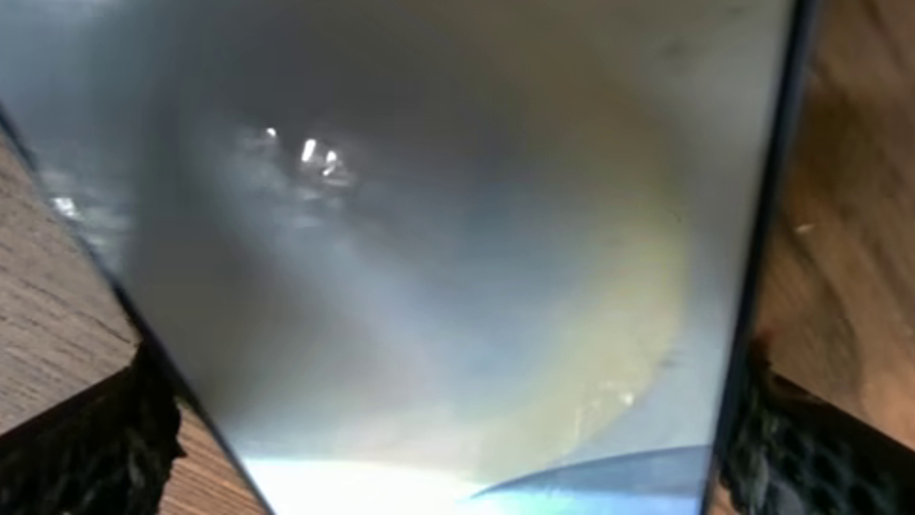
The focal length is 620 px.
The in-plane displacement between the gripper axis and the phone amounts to 6mm left and 55mm up.
